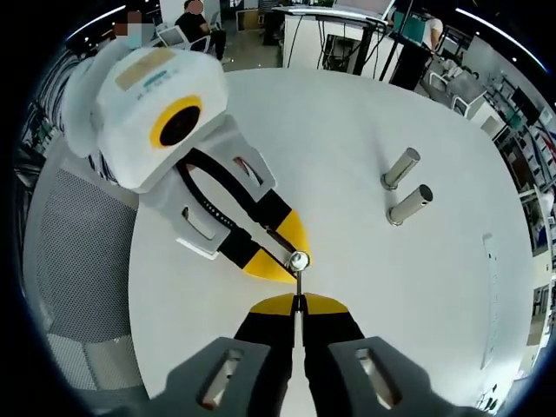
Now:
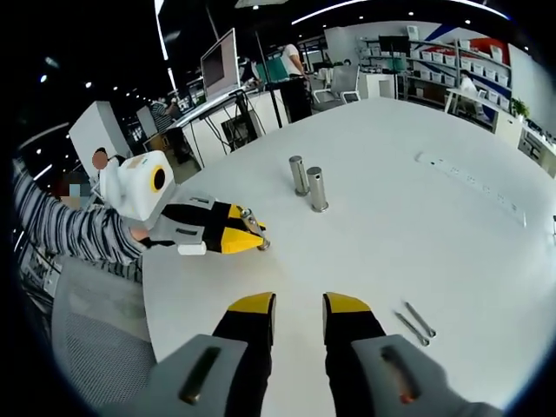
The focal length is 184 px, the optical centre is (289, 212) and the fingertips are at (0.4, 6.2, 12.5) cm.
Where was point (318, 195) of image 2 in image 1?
[405, 211]
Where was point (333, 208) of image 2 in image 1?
[404, 229]
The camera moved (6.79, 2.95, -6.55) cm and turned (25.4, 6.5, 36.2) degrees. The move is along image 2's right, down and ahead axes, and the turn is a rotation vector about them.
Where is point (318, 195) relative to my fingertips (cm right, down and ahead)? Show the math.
In image 1: (405, 211)
Lens distortion: too large to triangulate
Depth by eye ≈ 24.9 cm
Right of the camera = (x − centre x) × depth / focal length = (318 − 289) × 24.9 / 184 = 3.9 cm
Down from the camera = (y − centre y) × depth / focal length = (195 − 212) × 24.9 / 184 = -2.3 cm
From the fingertips = (right, down, depth) − fingertips = (3.9, -2.3, 24.9) − (0.4, 6.2, 12.5) = (3.5, -8.5, 12.4) cm
Between the fingers? no
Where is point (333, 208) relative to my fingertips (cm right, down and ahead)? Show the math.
In image 1: (404, 229)
Lens distortion: too large to triangulate
Depth by eye ≈ 26.7 cm
Right of the camera ≈ 6.5 cm
Down from the camera ≈ -0.7 cm
From the fingertips = (right, down, depth) − fingertips = (6.5, -0.7, 26.7) − (0.4, 6.2, 12.5) = (6.1, -6.9, 14.2) cm
Between the fingers? no
